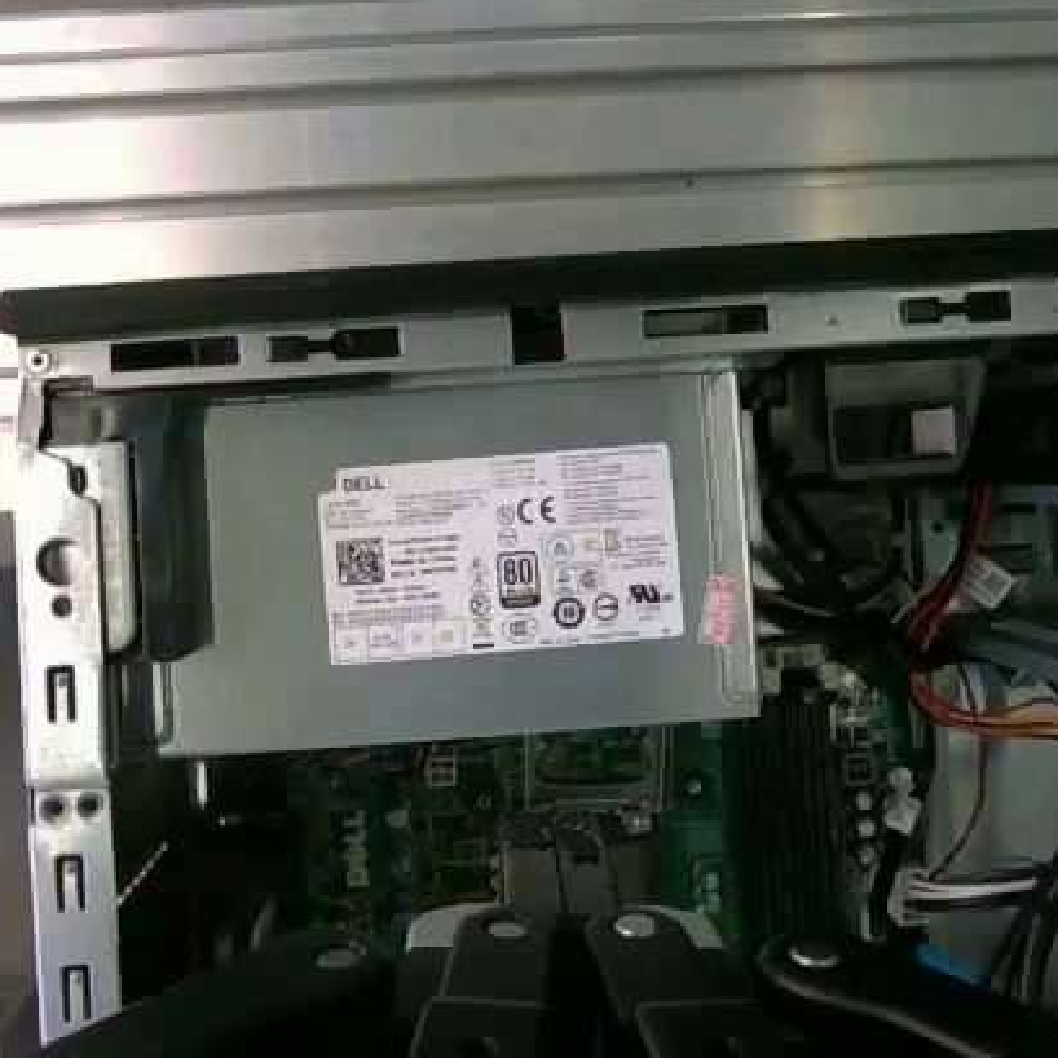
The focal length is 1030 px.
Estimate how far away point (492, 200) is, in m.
0.384
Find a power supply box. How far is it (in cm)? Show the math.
Location: (446, 567)
Endpoints: (211, 577), (746, 540)
Size in the image = √((746 − 211)² + (577 − 540)²) = 536 px
True size ≈ 11.6 cm
Depth = focal length × true size ÷ size in the image = 1030 × 11.6 ÷ 536 = 22.3 cm
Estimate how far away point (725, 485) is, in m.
0.224
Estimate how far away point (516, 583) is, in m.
0.223
